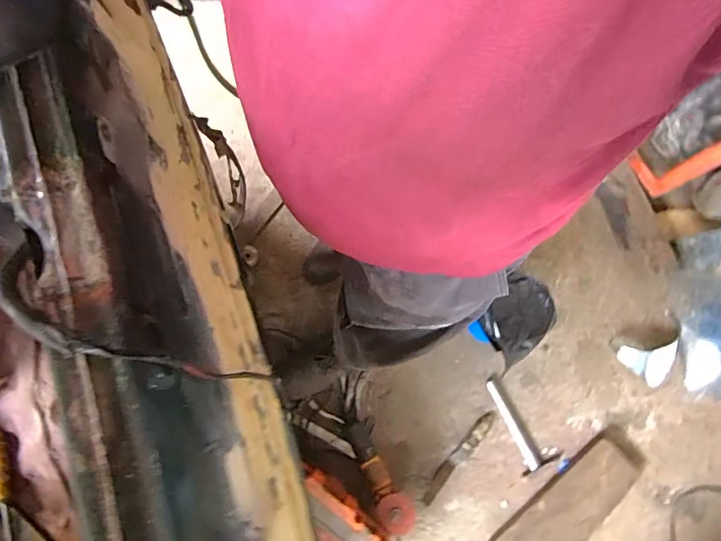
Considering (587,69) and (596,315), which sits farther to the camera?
(596,315)

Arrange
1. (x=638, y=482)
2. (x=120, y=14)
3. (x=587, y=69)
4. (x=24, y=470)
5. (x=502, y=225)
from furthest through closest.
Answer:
(x=638, y=482) > (x=24, y=470) > (x=120, y=14) > (x=502, y=225) > (x=587, y=69)

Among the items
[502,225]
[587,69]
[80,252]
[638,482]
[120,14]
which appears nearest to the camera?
[587,69]

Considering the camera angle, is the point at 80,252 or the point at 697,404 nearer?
the point at 80,252

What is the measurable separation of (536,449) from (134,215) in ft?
4.318

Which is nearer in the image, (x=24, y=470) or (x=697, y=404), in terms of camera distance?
(x=24, y=470)

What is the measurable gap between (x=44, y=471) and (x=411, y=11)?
0.767 metres

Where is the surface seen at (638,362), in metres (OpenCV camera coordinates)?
(0.811, 0.270, 1.456)

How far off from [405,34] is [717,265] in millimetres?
1606

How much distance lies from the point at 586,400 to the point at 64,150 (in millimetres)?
1491

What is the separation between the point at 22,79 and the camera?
1.178 ft

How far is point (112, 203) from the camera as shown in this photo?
38.9 centimetres

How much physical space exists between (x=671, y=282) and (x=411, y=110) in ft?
5.122

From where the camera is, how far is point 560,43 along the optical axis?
20.2 centimetres

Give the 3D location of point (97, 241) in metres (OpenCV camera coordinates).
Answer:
(-0.209, -0.023, 0.352)

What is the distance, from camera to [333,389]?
1.344 m

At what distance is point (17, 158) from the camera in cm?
34.1

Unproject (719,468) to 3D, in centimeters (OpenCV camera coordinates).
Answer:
(102.9, 57.1, 145.3)

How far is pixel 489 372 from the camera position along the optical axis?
142.9cm

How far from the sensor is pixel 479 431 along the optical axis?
1.369 metres

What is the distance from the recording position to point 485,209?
1.259 feet

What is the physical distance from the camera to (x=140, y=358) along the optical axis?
1.129 feet

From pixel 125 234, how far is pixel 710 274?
164.9 cm
